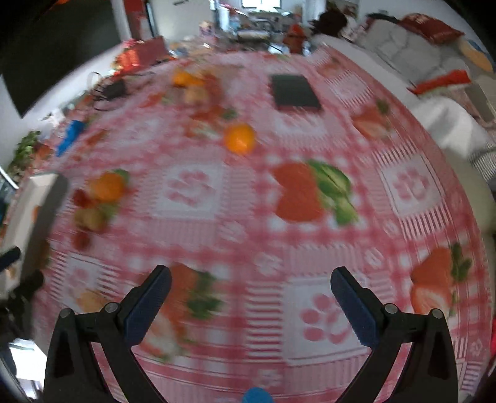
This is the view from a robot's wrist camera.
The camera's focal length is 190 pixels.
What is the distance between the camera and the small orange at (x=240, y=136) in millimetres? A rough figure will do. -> approx. 189 mm
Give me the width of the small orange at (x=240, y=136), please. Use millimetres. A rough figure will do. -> approx. 34 mm
